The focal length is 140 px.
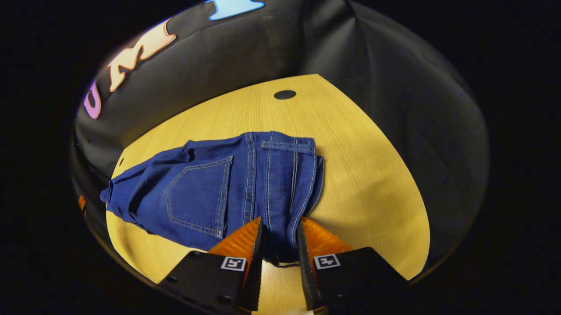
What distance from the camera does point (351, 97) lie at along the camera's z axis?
19.86 inches

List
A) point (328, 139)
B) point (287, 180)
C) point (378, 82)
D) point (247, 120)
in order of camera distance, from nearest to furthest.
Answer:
1. point (287, 180)
2. point (328, 139)
3. point (247, 120)
4. point (378, 82)

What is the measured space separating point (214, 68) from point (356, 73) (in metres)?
0.52

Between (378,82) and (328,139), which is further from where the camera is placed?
(378,82)

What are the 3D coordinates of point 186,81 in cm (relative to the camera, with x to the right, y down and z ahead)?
(-32.1, -30.4, 31.6)

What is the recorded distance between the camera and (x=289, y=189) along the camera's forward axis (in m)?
0.15

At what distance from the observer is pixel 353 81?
0.43 metres

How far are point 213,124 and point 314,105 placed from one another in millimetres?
238

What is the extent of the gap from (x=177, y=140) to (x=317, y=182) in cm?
35.6

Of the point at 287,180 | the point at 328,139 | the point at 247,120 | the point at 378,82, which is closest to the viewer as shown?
the point at 287,180

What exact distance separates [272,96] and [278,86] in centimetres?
7.0

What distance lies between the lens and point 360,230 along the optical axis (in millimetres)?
127

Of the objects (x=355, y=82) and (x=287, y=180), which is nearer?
(x=287, y=180)

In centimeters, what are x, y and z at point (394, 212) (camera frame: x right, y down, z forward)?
(14.9, 7.7, 12.7)

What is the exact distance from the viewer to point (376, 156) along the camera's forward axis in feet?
0.60

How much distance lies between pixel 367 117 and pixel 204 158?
31.1cm

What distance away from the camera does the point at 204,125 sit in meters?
0.30

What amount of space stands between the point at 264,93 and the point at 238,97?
79mm

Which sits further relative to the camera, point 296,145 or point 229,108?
point 229,108

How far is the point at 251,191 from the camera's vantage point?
0.16m

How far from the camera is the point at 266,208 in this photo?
0.447 ft

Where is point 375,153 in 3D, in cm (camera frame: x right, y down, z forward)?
(14.9, -1.3, 18.5)

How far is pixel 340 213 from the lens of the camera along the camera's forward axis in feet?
0.48
